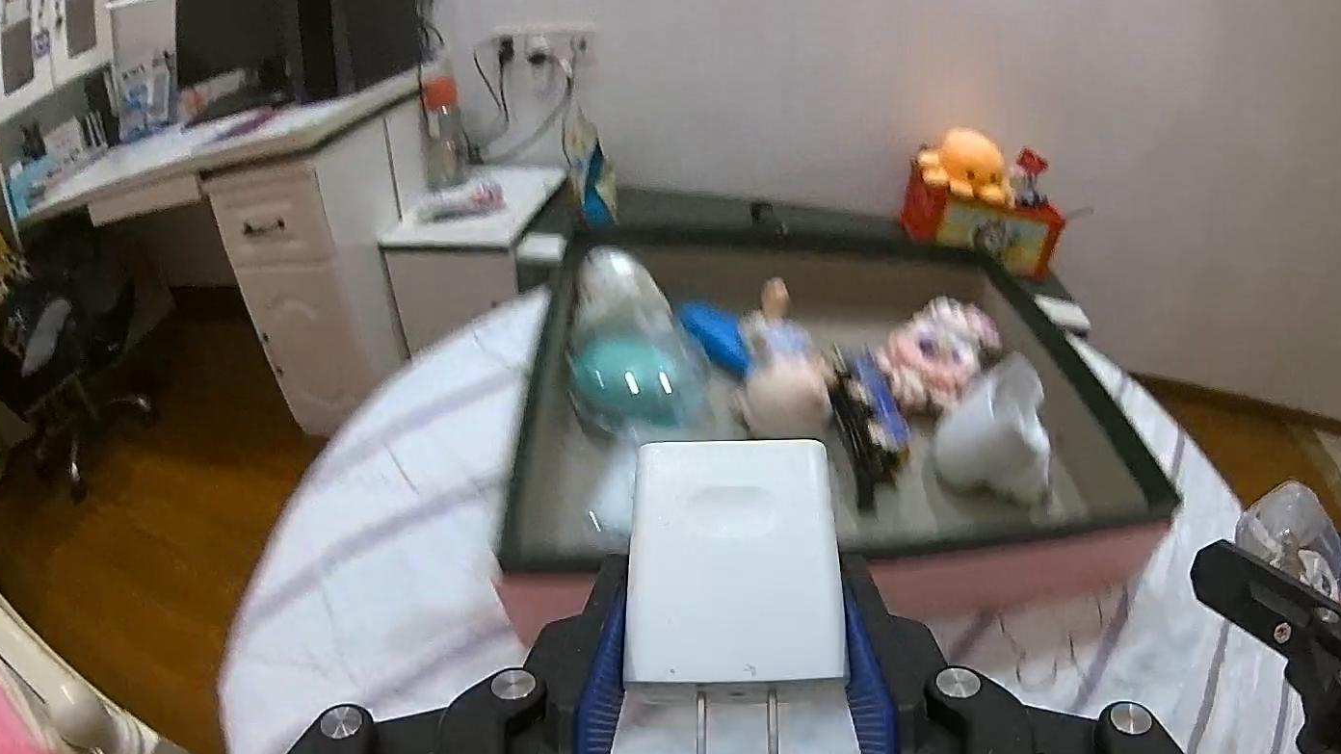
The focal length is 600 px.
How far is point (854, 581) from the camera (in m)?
0.11
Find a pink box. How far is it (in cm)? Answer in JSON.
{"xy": [1021, 565], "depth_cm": 20.5}
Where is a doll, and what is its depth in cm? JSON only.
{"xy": [781, 372], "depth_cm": 26.2}
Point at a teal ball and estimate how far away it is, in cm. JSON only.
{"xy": [622, 382], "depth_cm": 27.4}
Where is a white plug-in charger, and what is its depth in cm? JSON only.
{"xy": [732, 565], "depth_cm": 10.6}
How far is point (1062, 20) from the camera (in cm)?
96.1
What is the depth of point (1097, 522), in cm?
19.9
